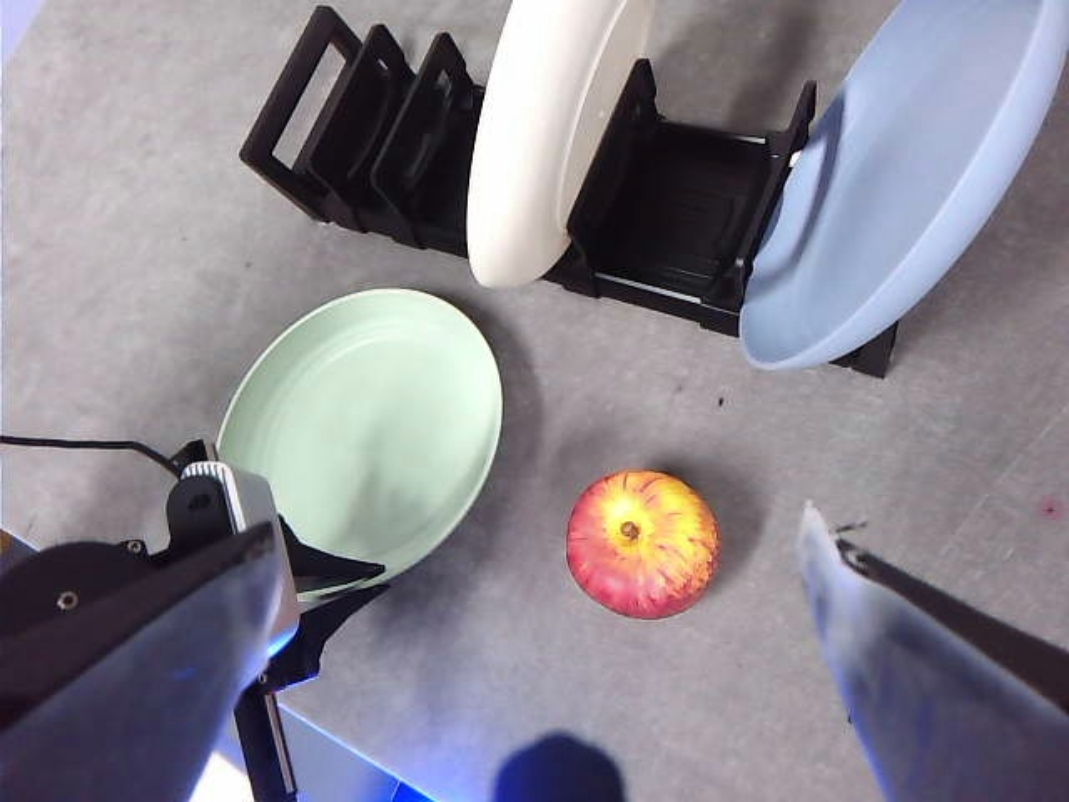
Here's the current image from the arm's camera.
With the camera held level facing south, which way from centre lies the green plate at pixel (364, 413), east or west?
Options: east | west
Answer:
east
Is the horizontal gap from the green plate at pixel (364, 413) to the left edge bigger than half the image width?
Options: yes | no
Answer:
no
